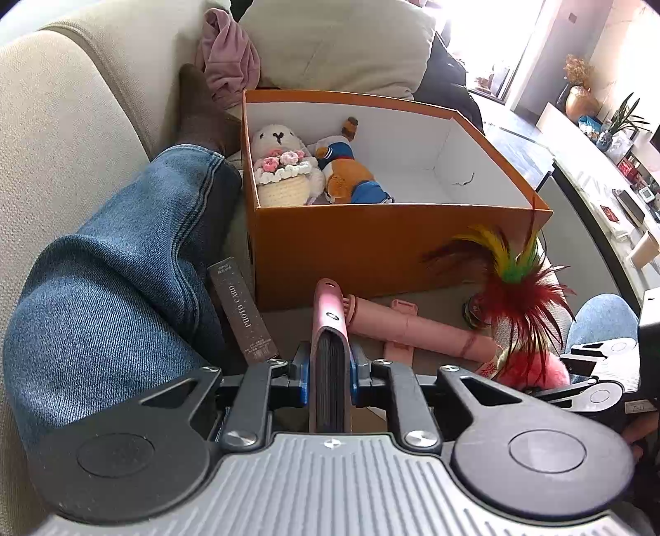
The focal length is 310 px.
1. how far away is the spot at pixel (328, 78) from the spot at pixel (380, 222)
[a] 248 mm [b] 860 mm [c] 462 mm
[c]
2. how far away is the spot at pixel (572, 368) from the spot at pixel (533, 156)
[a] 2083 mm [b] 1176 mm [c] 3688 mm
[a]
3. how far away is the spot at pixel (340, 279) from the spot at pixel (552, 182)
[a] 3977 mm [b] 1839 mm [c] 8601 mm [d] 851 mm
[d]
